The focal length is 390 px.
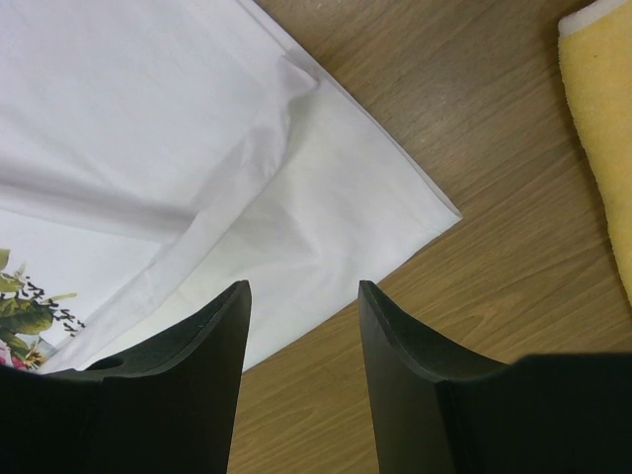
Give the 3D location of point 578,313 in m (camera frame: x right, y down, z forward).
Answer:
(0.181, 0.052, 0.268)

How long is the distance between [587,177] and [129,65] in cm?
25.8

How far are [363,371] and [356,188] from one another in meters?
0.146

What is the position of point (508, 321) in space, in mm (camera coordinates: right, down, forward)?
(133, 58, 271)

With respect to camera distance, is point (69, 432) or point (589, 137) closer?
point (69, 432)

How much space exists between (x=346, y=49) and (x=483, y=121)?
83 millimetres

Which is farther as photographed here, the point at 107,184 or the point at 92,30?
the point at 107,184

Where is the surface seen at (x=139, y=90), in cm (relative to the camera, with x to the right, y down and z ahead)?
(-9.3, -7.7, 20.0)

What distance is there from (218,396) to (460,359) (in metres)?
0.064

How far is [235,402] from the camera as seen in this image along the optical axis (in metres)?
0.125

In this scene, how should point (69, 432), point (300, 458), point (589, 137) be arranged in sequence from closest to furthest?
point (69, 432) < point (589, 137) < point (300, 458)

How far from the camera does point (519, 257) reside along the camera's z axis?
9.71 inches

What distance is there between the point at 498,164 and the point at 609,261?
0.108m

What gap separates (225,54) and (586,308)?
0.281 meters

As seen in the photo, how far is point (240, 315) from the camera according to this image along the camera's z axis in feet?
0.429

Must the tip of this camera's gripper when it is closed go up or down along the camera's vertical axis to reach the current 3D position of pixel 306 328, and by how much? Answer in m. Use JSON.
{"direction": "down", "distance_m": 0.043}

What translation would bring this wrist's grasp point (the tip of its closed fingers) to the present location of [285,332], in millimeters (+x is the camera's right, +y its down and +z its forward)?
(-17, 46, 124)

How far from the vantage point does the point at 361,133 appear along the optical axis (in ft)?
0.692

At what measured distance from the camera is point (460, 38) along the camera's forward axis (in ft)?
0.622

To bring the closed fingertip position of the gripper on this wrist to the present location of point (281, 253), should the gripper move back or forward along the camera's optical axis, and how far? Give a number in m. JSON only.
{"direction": "forward", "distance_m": 0.095}

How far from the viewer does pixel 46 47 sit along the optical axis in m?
0.190

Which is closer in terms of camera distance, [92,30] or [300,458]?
[92,30]

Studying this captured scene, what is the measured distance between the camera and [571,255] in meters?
0.246

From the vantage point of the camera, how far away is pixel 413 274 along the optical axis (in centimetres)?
25.2

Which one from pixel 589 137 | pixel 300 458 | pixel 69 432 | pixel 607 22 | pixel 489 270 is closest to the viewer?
pixel 69 432

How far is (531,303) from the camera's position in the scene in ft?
0.865

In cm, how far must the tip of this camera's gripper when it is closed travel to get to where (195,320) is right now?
5.2
